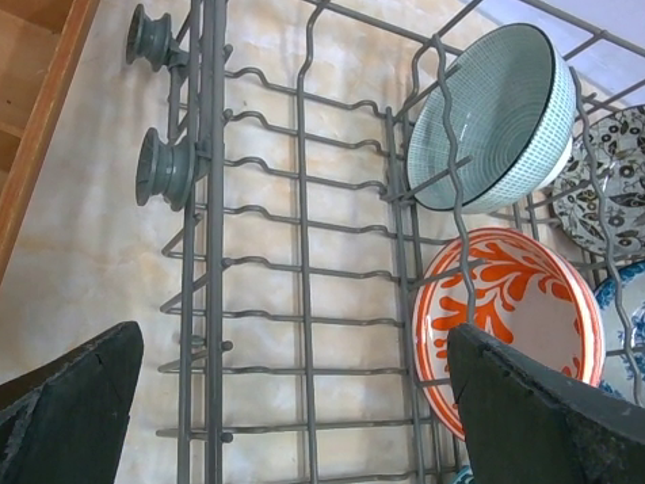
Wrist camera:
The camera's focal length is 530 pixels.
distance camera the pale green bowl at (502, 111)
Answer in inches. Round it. It's 13 in away.
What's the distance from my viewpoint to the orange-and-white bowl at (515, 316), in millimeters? 310 mm from the camera.
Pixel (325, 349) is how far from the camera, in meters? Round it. 0.30 m or so.
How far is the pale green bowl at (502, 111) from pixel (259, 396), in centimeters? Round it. Somewhere around 22 cm.
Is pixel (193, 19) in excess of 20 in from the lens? No
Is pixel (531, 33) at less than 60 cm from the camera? Yes
